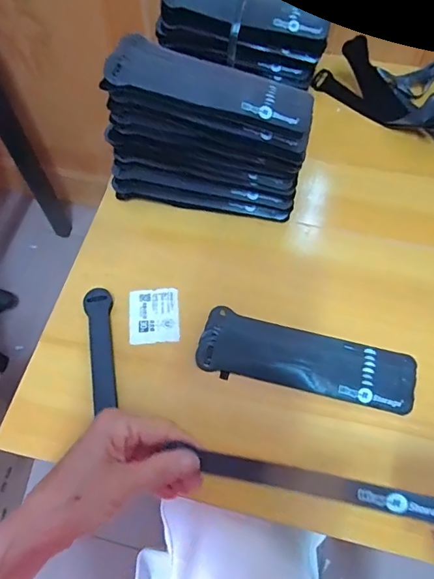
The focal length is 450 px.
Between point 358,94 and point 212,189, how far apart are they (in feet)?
0.85

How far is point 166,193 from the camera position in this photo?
0.51 meters

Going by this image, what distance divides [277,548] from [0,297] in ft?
2.85

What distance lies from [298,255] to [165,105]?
20.6 cm

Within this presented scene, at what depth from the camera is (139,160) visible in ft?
1.60

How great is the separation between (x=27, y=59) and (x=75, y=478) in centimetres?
81.2

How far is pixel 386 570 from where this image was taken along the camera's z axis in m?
0.76

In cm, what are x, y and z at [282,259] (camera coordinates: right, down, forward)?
(7.1, -3.2, 48.5)

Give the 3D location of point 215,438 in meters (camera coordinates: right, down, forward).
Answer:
(-0.002, 0.138, 0.412)

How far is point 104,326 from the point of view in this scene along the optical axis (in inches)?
17.20

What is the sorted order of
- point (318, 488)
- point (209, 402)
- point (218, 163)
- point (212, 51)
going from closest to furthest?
point (318, 488) → point (209, 402) → point (218, 163) → point (212, 51)

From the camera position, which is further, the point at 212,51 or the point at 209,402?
the point at 212,51

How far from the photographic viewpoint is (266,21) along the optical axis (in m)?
0.54

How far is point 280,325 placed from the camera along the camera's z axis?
17.77 inches

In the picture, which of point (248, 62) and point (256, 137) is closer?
point (256, 137)

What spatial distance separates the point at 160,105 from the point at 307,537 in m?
0.42

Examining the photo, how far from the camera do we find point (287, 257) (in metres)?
0.49

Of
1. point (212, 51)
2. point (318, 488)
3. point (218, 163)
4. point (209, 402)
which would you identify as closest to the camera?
point (318, 488)

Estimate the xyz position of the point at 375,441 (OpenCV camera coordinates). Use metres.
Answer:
(0.142, 0.136, 0.400)

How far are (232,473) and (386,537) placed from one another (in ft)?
0.58

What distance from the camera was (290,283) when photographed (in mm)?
473

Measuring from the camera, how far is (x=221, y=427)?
1.364ft
